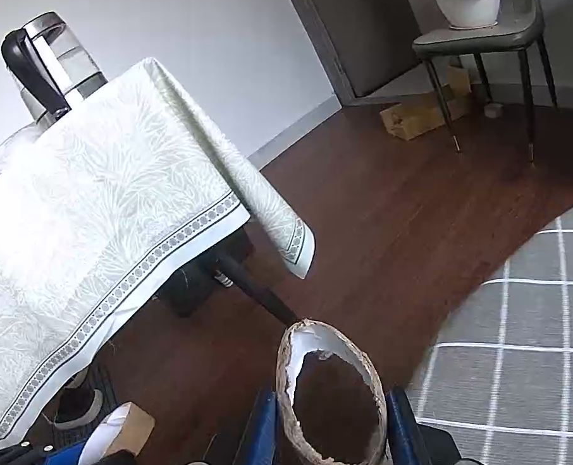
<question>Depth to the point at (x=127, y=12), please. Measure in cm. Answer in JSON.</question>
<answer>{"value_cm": 151.6}</answer>
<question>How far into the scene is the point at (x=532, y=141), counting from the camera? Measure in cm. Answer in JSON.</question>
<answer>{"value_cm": 104.2}</answer>
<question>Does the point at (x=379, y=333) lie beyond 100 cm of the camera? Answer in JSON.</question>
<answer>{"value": false}</answer>
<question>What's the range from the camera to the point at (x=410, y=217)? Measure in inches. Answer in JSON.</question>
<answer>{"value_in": 44.9}</answer>
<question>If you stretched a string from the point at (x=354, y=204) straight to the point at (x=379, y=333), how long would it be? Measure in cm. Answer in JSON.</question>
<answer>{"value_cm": 59.3}</answer>
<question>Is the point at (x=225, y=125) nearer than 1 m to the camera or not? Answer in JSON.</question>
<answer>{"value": false}</answer>
